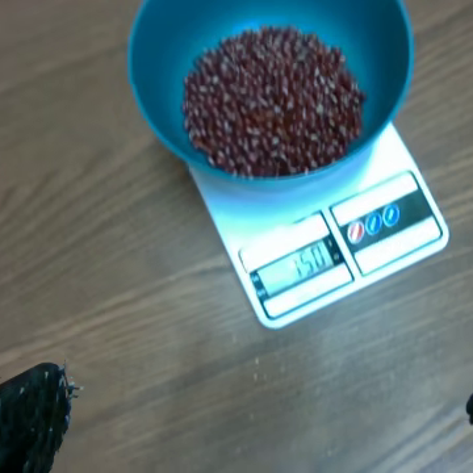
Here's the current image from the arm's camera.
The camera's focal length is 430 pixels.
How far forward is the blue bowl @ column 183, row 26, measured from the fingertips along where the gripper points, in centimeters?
25.4 cm
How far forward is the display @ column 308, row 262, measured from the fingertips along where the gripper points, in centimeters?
19.8 cm
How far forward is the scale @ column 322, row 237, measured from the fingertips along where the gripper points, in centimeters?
20.7 cm
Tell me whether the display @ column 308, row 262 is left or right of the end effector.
right
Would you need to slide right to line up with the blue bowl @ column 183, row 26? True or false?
false
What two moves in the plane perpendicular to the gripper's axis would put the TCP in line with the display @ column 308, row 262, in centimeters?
2.3 cm right; 7.9 cm down
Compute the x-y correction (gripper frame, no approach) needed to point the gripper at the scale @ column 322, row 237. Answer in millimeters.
34 mm right; 64 mm down
